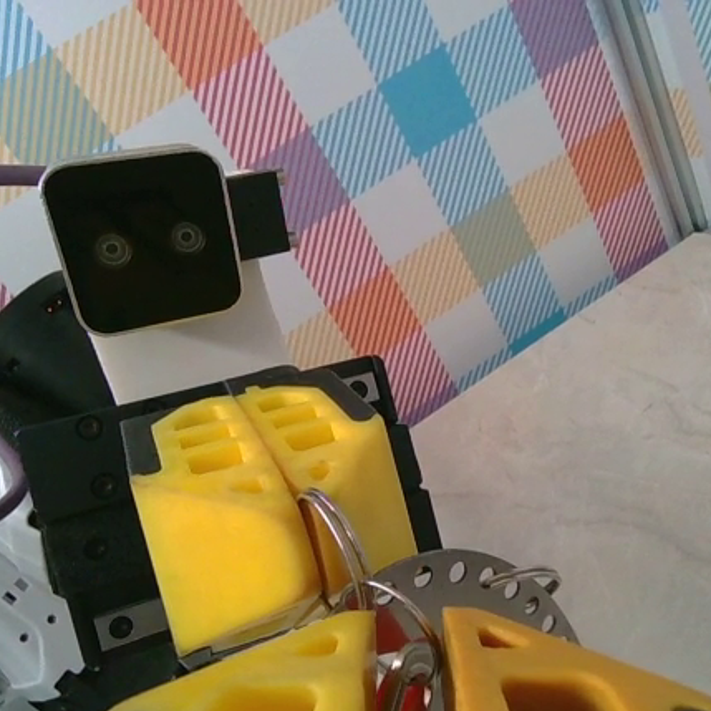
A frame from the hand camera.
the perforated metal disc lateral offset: right: 0.7 centimetres
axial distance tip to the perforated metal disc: 2.2 centimetres
